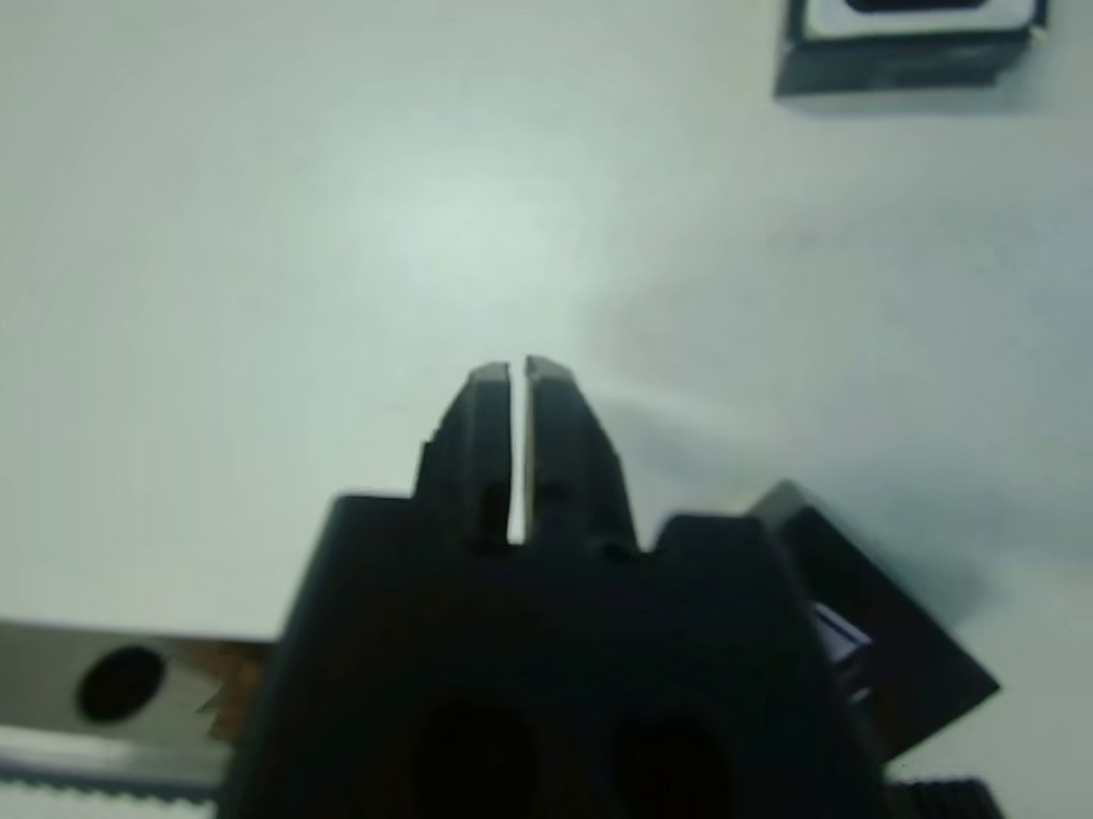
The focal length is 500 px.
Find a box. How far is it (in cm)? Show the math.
Location: (841, 43)
Edges: (781, 47), (1027, 47)
Apparent span = 1027 − 781 = 246 px
True span ≈ 4.9 cm
Depth = focal length × true span / apparent span = 500 × 4.9 / 246 = 10.0 cm
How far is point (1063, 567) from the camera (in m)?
0.117
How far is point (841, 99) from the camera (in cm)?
12.5
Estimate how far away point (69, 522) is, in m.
0.238
